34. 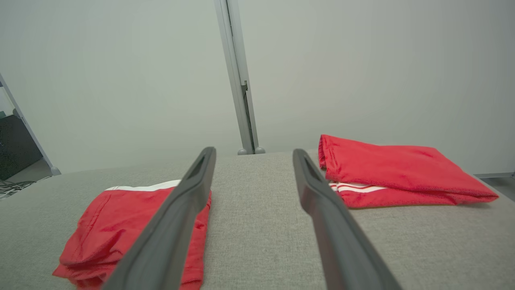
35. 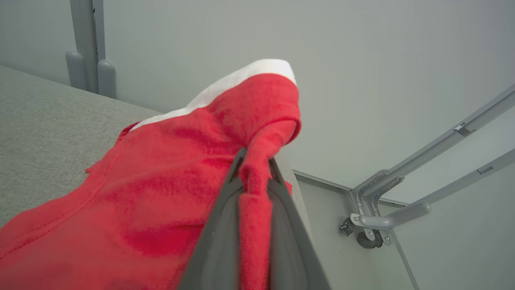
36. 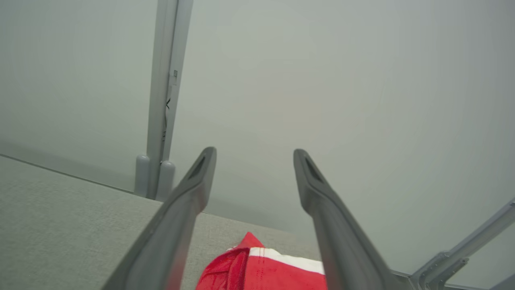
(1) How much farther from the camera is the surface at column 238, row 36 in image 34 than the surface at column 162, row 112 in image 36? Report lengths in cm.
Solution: 12.4
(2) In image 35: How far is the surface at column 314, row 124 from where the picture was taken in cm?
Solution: 62.5
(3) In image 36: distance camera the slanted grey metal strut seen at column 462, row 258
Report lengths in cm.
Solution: 62.8
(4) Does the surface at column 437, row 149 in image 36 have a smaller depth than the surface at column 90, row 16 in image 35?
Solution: no
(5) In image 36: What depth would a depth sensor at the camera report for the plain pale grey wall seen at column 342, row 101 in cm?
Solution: 46.2
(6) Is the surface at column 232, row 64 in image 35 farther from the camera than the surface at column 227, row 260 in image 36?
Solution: yes
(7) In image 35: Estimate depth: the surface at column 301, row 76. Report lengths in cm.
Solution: 50.8
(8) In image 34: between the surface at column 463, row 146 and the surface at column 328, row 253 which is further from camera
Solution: surface at column 463, row 146
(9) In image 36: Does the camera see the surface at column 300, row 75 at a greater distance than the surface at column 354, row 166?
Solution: no
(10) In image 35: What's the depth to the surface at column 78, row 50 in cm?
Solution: 44.7
